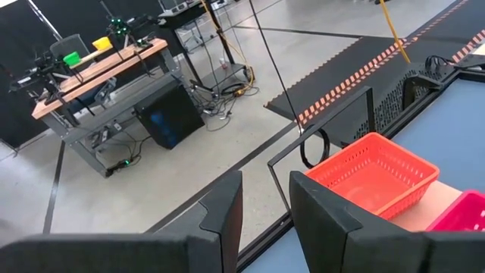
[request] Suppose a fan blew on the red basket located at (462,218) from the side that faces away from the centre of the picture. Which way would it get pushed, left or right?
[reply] Left.
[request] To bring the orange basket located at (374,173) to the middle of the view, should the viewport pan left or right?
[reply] Right.
